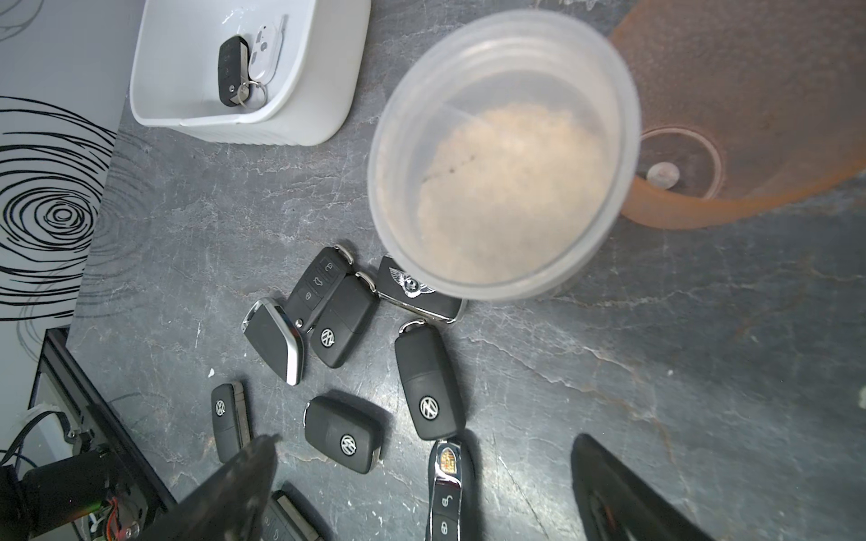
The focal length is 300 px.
Toward which side of the frame must the brown bowl near (750,94) be moved to get to the chrome-trimmed key near (448,486)? Say left or right.
left
Would carrying the brown bowl near (750,94) to the chrome-trimmed key near (448,486) move it farther from the camera or closer to the camera?
farther
The brown bowl near (750,94) remains still. In the picture, must the chrome-trimmed key near (448,486) travel down or up to get to it?
up
